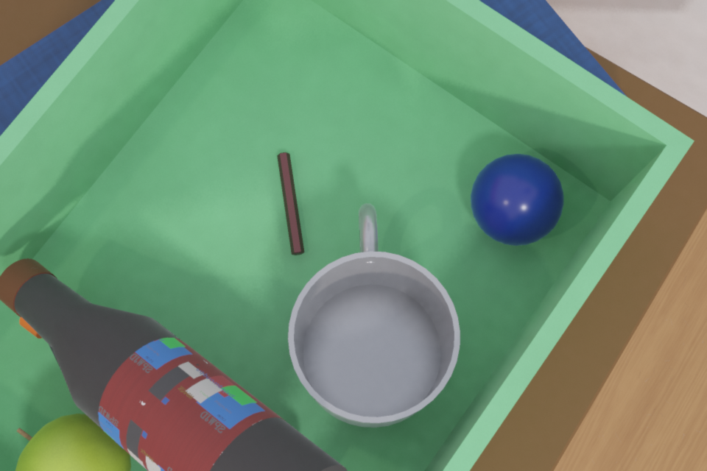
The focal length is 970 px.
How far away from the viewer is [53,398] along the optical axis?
600 millimetres

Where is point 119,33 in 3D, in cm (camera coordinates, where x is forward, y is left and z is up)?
(53.6, 13.0, 11.2)

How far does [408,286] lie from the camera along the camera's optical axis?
1.910 feet

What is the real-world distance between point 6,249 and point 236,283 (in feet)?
0.459

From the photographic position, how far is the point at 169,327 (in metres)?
0.609

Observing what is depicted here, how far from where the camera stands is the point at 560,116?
22.23 inches

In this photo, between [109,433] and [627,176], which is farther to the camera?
[627,176]

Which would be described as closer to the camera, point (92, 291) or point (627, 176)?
point (627, 176)

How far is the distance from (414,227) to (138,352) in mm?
214

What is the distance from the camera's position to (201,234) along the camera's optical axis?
62.2 cm

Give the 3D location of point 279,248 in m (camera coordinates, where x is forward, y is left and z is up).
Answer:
(0.620, 0.047, -0.008)

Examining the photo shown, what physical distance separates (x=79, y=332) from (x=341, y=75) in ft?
0.829

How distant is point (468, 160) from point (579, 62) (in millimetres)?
104

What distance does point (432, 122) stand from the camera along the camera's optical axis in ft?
2.093

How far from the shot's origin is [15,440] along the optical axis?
1.949 ft

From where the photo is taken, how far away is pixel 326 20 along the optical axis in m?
0.654

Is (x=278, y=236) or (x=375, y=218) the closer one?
(x=375, y=218)

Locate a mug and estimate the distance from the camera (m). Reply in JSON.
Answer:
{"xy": [373, 334], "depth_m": 0.603}
